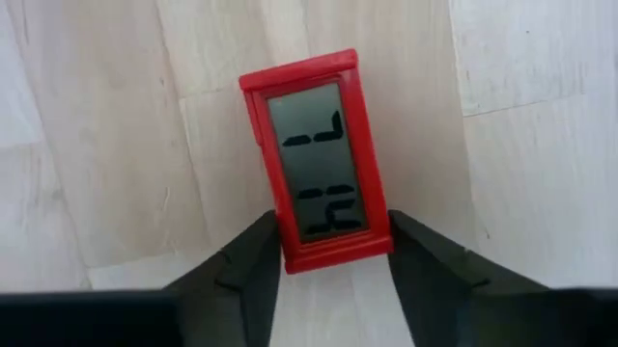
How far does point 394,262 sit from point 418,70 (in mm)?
62

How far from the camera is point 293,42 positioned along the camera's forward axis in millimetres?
101

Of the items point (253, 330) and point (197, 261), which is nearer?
point (253, 330)

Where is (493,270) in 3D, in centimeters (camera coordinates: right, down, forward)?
(3.9, 2.0, 6.5)

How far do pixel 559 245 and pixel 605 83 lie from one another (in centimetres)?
5.6

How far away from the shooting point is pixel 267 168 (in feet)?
0.309

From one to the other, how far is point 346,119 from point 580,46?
0.082 meters

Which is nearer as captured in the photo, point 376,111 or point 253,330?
point 253,330

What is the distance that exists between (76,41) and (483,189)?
0.473 feet

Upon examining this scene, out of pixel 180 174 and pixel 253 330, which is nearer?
pixel 253 330

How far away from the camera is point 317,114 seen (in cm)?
9.3

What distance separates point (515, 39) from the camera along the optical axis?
3.96 inches

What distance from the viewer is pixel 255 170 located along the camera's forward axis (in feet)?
0.350

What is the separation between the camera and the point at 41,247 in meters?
0.110

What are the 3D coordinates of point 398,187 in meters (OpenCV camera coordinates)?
(0.031, 0.005, 0.107)

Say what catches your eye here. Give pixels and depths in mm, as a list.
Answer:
- pale wood counter (541, 193): 107 mm

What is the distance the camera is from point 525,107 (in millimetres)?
103

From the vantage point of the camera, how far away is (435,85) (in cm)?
10.3
